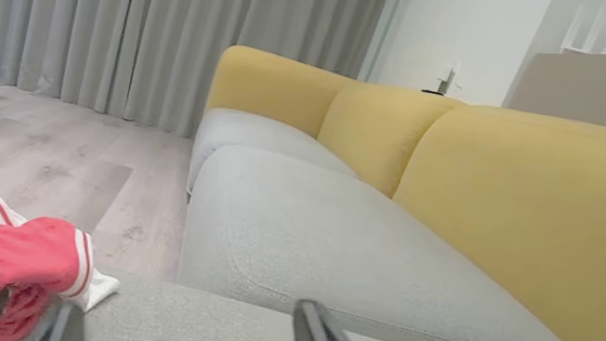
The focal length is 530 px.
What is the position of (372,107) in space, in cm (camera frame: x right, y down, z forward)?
(26.1, -23.7, 228.7)

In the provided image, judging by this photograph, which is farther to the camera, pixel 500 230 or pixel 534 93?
pixel 534 93

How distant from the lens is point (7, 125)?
7.881 feet

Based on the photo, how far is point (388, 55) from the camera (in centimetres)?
342.8

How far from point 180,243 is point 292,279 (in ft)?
3.447

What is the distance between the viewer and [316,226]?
93.2cm

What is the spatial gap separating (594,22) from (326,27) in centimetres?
208.6

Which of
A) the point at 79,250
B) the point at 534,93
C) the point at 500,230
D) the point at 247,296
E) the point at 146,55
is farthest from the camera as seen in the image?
the point at 146,55

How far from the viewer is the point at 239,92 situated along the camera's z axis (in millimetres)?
2958

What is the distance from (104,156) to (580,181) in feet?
6.418

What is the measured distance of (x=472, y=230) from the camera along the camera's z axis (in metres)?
1.307

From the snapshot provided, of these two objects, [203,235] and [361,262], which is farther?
[203,235]

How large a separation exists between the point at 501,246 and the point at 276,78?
1.960 meters

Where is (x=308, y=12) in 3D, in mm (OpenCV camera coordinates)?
(12, -1016, 3811)

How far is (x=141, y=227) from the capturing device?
1691 mm

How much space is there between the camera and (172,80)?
146.17 inches

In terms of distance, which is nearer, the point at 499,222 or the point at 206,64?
the point at 499,222

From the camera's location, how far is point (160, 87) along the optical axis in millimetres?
3704

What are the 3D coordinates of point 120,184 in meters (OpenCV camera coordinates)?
(-0.727, 0.044, 2.086)

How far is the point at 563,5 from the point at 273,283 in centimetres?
169.5

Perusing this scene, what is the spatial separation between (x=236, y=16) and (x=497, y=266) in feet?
9.689

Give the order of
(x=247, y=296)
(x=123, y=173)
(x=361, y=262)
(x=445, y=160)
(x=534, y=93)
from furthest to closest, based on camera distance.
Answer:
(x=123, y=173), (x=534, y=93), (x=445, y=160), (x=361, y=262), (x=247, y=296)

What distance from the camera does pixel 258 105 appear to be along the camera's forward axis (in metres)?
2.964
